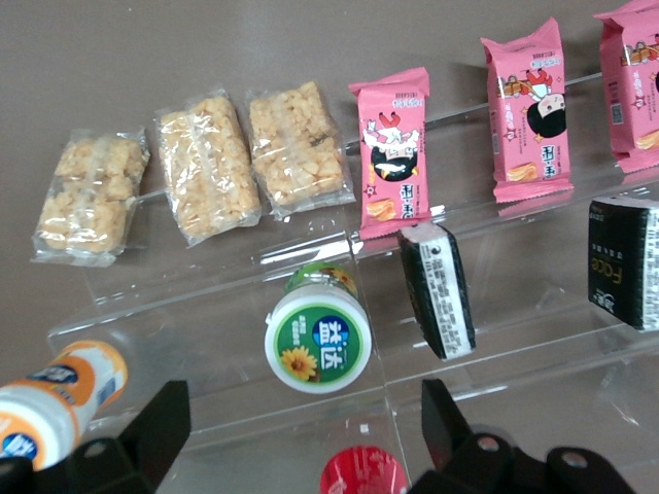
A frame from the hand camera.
To line the gripper up with the green gum at pixel (316, 331), it should move 0.001 m to the right and 0.005 m up.
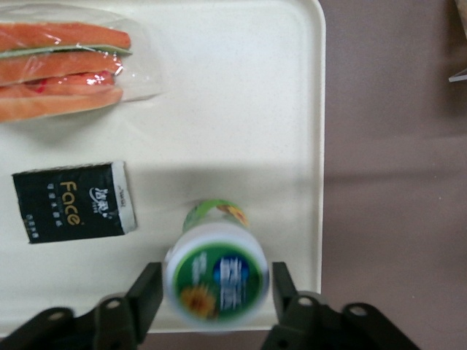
To line the gripper up with the wrapped sandwich at pixel (66, 69), it should move 0.089 m to the left and 0.113 m up.
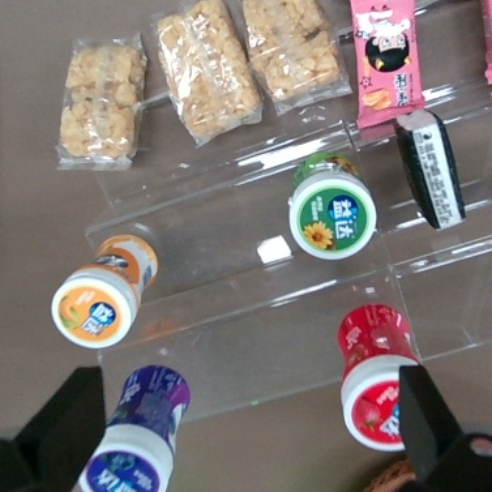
To line the gripper up with the green gum at pixel (333, 210), it should move 0.037 m to the right and 0.024 m up.
